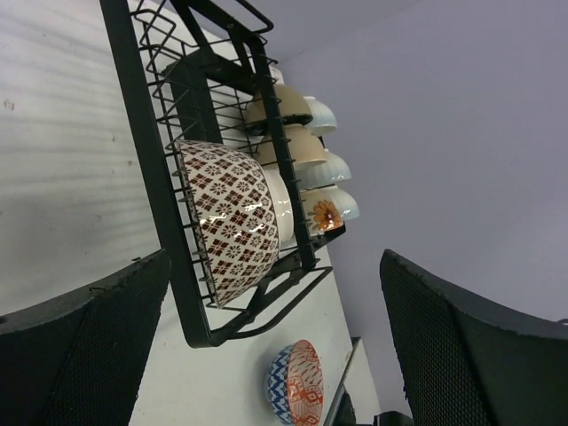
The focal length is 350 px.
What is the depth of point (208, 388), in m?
0.377
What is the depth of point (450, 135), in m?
0.757
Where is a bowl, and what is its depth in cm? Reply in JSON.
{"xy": [229, 203], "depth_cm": 19.4}
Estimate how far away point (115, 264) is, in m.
0.307
